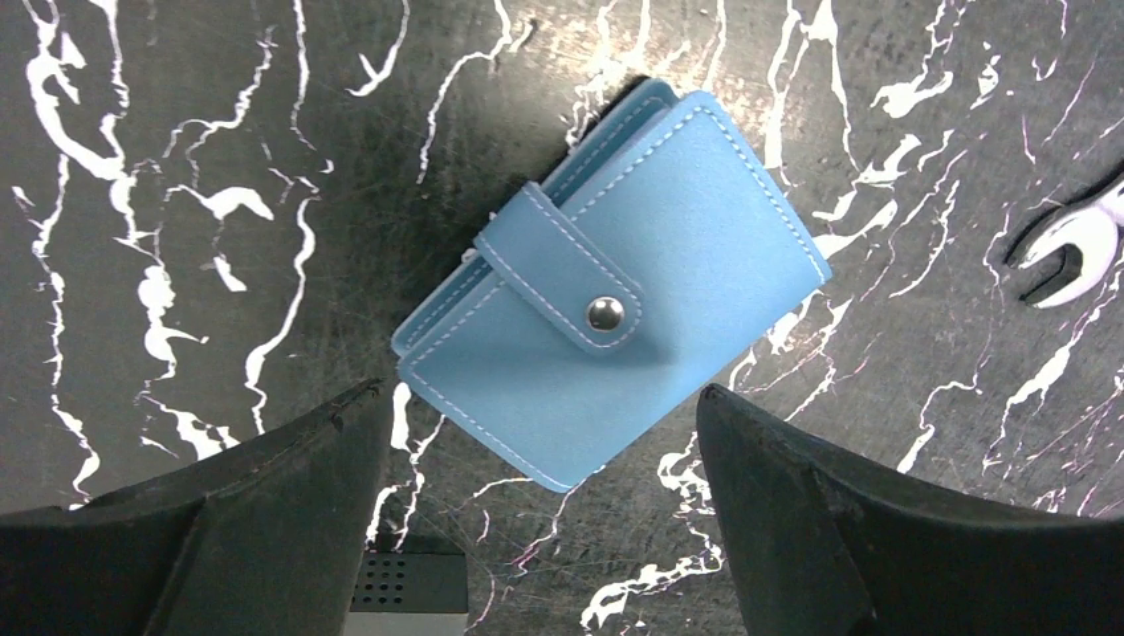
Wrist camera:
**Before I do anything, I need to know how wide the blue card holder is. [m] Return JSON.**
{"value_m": 0.103}

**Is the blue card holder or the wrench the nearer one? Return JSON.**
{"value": "blue card holder"}

